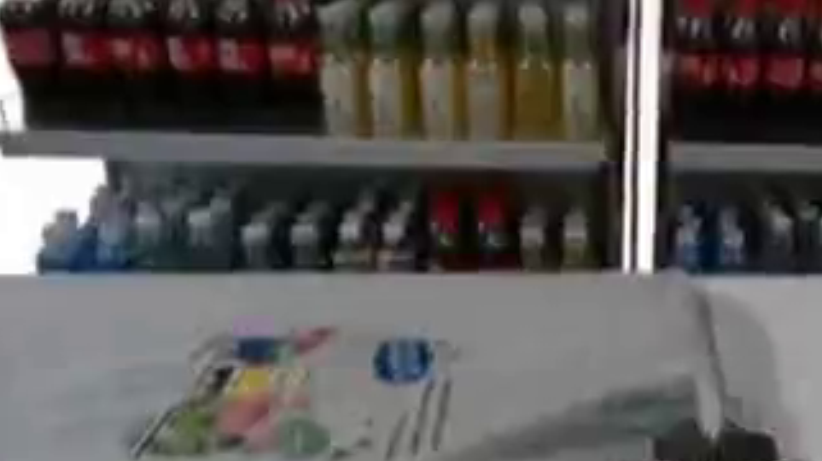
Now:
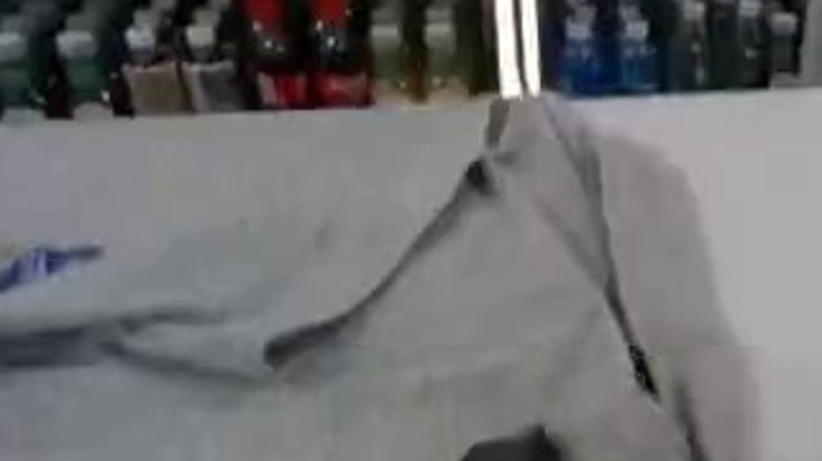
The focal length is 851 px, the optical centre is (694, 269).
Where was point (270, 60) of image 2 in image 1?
[443, 251]
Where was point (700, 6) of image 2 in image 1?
[787, 221]
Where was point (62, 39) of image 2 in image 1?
[294, 230]
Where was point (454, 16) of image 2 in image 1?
[587, 224]
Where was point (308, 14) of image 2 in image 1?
[473, 218]
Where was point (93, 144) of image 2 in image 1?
[406, 290]
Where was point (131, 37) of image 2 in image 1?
[342, 230]
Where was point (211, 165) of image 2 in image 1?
[477, 304]
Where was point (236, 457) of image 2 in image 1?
[521, 440]
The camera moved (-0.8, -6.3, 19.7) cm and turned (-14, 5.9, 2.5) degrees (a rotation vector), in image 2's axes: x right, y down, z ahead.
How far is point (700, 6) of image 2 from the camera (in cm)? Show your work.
Same point in image 1: (787, 221)
Lens distortion: small
With the camera's turn undone = (787, 221) rotated by (14, -5.9, -2.5) degrees = (694, 4)
Parallax in x = 694 - 700 = -6 px, too small to triangulate
Depth ≈ 119.1 cm
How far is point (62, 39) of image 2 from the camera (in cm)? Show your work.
Same point in image 1: (294, 230)
Lens distortion: too large to triangulate
Depth ≈ 101.9 cm
